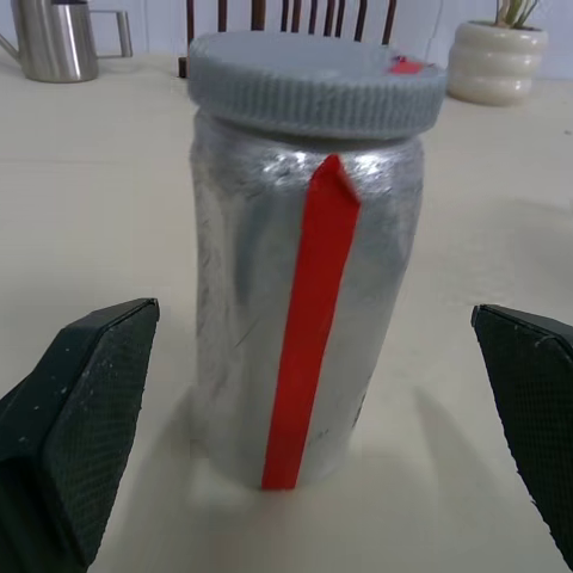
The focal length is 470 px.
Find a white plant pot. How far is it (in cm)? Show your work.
Position in the image: (497, 60)
Opposite edges: (449, 58), (534, 71)
Apparent span = sqrt((534 - 449)^2 + (71 - 58)^2) = 86 px
Real span: about 9.0 cm
Distance from the camera = focal length * real span / apparent span = 470 * 9.0 / 86 = 49.2 cm
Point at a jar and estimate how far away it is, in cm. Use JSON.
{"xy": [306, 287], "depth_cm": 8.0}
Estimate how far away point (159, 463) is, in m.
0.121
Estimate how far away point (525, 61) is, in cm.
49.3
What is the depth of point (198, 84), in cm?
7.4
